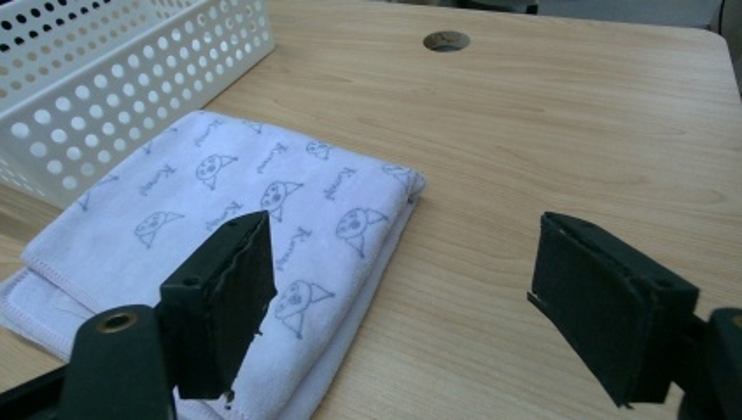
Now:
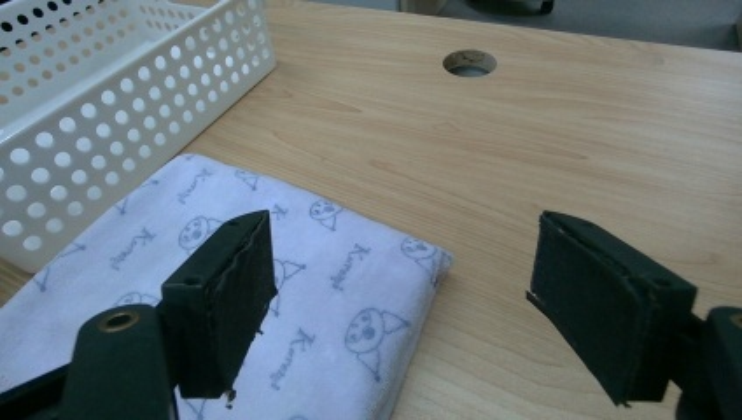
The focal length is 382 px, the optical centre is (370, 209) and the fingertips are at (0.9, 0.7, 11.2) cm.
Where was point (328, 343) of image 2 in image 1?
[322, 235]
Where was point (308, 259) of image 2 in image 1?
[306, 179]
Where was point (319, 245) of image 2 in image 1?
[315, 170]
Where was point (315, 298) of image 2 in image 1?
[312, 206]
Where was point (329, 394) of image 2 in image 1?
[324, 267]
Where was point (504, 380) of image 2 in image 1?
[468, 270]
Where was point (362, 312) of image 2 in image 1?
[350, 211]
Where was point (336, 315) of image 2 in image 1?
[329, 216]
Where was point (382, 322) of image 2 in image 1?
[366, 217]
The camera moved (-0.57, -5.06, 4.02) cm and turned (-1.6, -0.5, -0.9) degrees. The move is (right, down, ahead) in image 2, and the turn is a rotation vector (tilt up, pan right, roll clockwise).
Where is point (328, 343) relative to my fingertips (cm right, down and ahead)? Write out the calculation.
Match in image 1: (322, 235)
Lens distortion: small
With the camera's turn undone = (322, 235) rotated by (1.6, 0.5, 0.9) degrees = (325, 224)
Disparity in y = 224 - 343 = -119 px
Pixels from centre = 224 - 209 = 15 px
Depth = (focal length * move down - pixels from centre * move ahead) / disparity = (382 * (-5.06) - 15 * 4.02) / (-119) = (-1932.92 - 60.3) / (-119) = -1993.22 / (-119) = 16.7 cm
Right of the camera = (x - centre x) * depth / focal length = (328 - 370) * 16.7 / 382 = -1.8 cm
Down from the camera = (y - centre y) * depth / focal length = (343 - 209) * 16.7 / 382 = 5.9 cm
Offset = (right, down, depth) - fingertips = (-1.8, 5.9, 16.7) - (0.9, 0.7, 11.2) = (-2.7, 5.2, 5.5) cm
Would the fingertips close on that exact spot? no
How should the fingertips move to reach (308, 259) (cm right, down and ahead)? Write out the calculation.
Match in image 1: (306, 179)
Lens distortion: small
With the camera's turn undone = (306, 179) rotated by (1.6, 0.5, 0.9) degrees = (310, 167)
Disparity in y = 167 - 259 = -92 px
Pixels from centre = 167 - 209 = -42 px
Depth = (focal length * move down - pixels from centre * move ahead) / disparity = (382 * (-5.06) - (-42) * 4.02) / (-92) = (-1932.92 - (-168.84)) / (-92) = -1764.08 / (-92) = 19.2 cm
Right of the camera = (x - centre x) * depth / focal length = (308 - 370) * 19.2 / 382 = -3.1 cm
Down from the camera = (y - centre y) * depth / focal length = (259 - 209) * 19.2 / 382 = 2.5 cm
Offset = (right, down, depth) - fingertips = (-3.1, 2.5, 19.2) - (0.9, 0.7, 11.2) = (-4.0, 1.8, 8.0) cm
Would the fingertips close on that exact spot? no
